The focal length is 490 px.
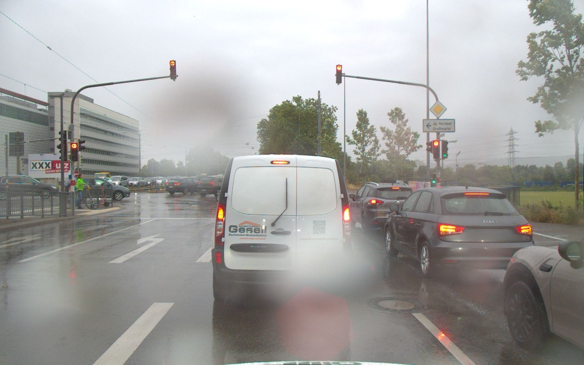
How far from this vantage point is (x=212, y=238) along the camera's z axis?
19.1 ft

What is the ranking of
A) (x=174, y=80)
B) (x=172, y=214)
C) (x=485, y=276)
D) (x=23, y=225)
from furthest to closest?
(x=174, y=80) → (x=23, y=225) → (x=485, y=276) → (x=172, y=214)

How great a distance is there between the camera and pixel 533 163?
2196 centimetres

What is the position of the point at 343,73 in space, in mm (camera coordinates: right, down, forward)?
(2203, -4778, 23159)

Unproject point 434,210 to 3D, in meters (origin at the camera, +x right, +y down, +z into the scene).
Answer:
(2.19, 0.46, 7.78)

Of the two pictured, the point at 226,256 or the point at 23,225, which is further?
the point at 23,225

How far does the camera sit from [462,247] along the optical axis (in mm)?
7268

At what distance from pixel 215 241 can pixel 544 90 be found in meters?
15.3

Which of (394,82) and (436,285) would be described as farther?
(394,82)

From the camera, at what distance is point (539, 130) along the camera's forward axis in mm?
17821

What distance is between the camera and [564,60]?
16630 millimetres

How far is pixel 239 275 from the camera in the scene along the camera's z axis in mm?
5681

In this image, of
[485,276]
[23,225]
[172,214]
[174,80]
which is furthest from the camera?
[174,80]

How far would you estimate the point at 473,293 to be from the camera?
282 inches

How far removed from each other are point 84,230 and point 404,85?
54.2 feet

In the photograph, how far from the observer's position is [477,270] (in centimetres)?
721

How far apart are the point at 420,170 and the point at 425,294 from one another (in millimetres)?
16841

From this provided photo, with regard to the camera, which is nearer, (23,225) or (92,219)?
(23,225)

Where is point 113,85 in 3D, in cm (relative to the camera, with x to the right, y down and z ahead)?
(-851, -419, 2285)

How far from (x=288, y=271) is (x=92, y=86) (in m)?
20.1

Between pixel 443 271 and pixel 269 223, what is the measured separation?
309 centimetres

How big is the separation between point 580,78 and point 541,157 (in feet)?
19.6

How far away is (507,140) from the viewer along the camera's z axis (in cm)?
2235
